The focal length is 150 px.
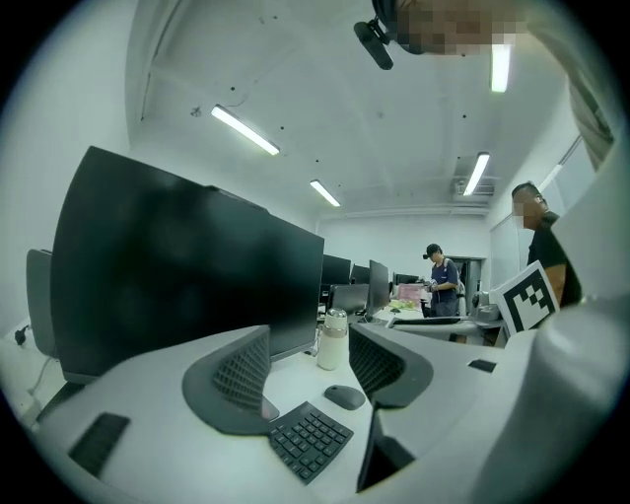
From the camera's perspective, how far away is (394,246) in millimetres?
3641

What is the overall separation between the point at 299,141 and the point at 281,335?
3123 millimetres

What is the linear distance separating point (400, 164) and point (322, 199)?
2.413 metres

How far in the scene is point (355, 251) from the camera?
13.736 feet

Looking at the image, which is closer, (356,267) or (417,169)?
(356,267)

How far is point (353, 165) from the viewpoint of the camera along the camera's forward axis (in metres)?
2.951

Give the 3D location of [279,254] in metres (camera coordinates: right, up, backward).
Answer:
(-0.075, -0.006, -0.312)

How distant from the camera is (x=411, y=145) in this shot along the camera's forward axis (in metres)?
2.160

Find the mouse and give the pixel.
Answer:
(346, 396)

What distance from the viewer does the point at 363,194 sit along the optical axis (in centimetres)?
402.4

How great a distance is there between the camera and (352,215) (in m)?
4.239

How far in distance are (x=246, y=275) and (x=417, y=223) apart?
4312 millimetres

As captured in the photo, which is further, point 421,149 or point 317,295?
point 421,149

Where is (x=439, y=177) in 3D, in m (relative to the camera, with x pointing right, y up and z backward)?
(2.905, 1.760, -2.685)

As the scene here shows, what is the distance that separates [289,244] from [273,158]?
331.6 centimetres

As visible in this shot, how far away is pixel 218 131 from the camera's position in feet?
6.608

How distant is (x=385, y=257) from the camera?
3716 millimetres

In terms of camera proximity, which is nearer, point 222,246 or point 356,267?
point 222,246
